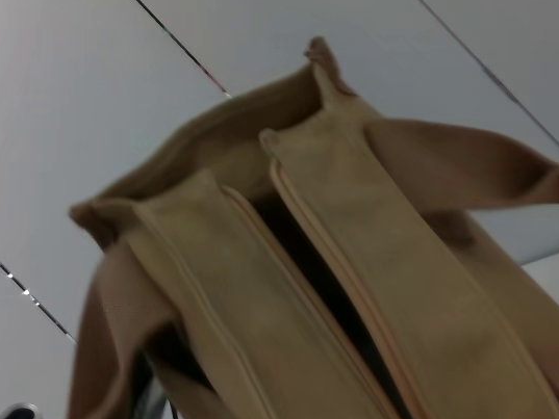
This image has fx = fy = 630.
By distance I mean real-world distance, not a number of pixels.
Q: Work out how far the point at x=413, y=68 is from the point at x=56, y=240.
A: About 50.5 centimetres.
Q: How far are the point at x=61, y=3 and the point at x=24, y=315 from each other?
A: About 40.1 centimetres.
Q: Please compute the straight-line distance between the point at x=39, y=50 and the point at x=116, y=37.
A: About 12.4 centimetres.
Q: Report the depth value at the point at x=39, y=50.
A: About 87.0 centimetres.
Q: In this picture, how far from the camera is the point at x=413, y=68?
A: About 66.0 centimetres.
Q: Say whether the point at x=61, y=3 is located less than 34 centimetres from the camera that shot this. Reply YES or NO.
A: NO.
